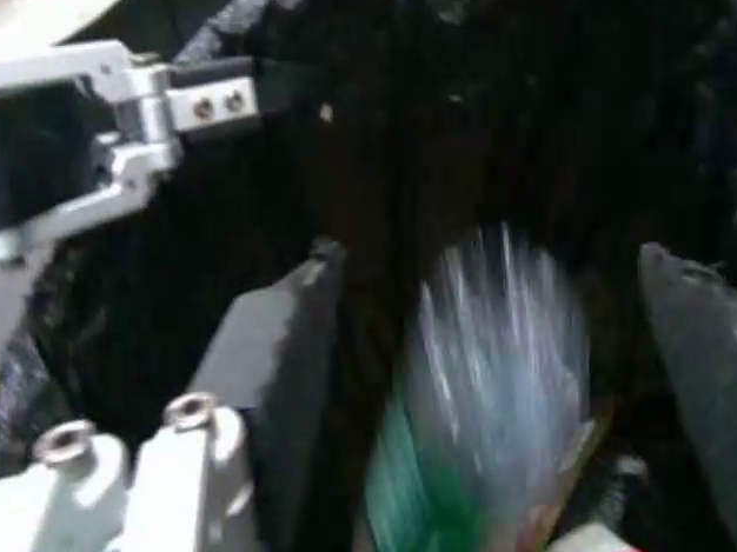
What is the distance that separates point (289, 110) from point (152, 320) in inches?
3.08

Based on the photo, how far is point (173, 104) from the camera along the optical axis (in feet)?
0.665

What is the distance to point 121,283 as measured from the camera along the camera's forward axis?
0.211m

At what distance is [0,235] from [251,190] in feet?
0.295

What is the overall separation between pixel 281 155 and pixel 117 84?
69 mm

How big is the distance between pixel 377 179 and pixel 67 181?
12.5cm

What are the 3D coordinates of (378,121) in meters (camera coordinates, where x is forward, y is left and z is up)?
(0.255, -0.005, 0.051)

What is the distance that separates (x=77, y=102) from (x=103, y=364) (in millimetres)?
65

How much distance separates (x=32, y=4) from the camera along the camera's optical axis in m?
0.587

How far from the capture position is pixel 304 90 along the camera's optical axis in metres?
0.234

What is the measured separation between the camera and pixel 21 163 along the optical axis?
0.574ft

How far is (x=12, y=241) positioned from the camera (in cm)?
17.4

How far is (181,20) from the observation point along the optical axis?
70.1cm

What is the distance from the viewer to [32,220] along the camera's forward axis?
17.7 cm

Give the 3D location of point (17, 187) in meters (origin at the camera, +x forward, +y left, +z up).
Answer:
(0.174, 0.097, 0.018)

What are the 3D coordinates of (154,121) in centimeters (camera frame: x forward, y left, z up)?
(19.6, 6.7, 3.7)

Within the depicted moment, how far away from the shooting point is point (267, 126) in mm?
236

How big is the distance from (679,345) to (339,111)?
0.172 metres
